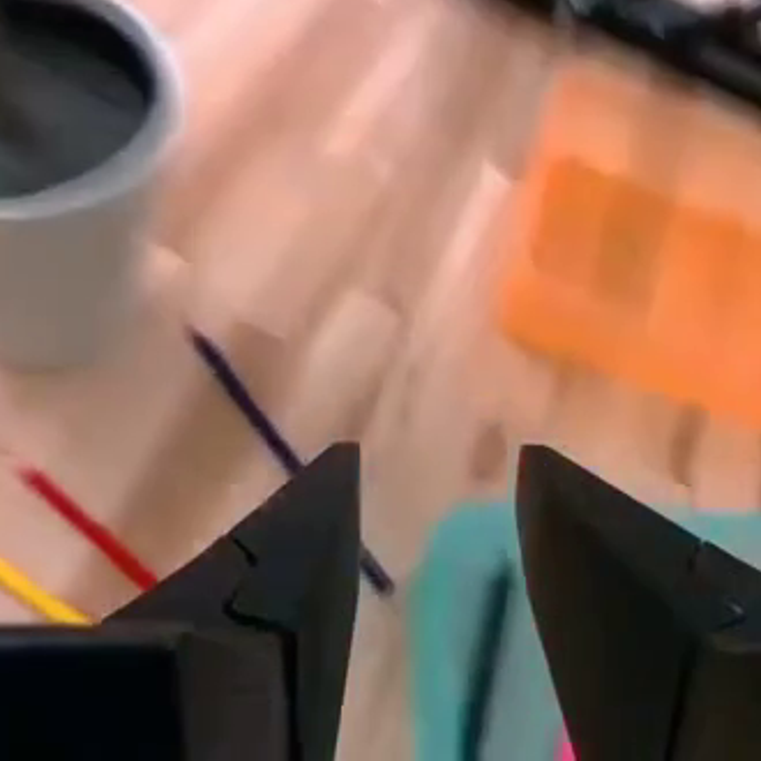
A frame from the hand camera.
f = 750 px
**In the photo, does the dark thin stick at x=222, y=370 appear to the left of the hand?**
yes

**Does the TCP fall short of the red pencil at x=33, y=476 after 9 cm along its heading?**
yes

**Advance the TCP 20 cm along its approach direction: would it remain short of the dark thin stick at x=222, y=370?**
yes

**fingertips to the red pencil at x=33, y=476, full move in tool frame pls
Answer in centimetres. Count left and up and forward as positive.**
[17.0, -11.3, 20.1]

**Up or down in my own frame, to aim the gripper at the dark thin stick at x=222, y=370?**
down

